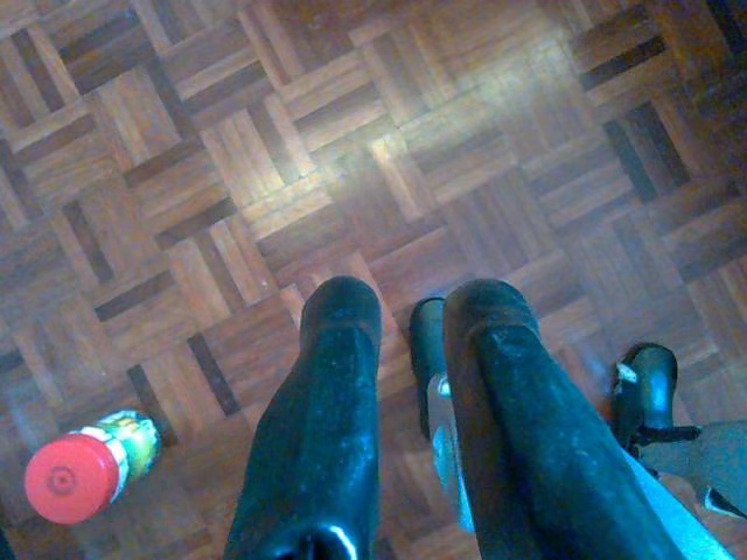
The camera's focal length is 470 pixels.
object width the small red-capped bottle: 9.6 cm
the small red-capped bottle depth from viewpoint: 55.2 cm
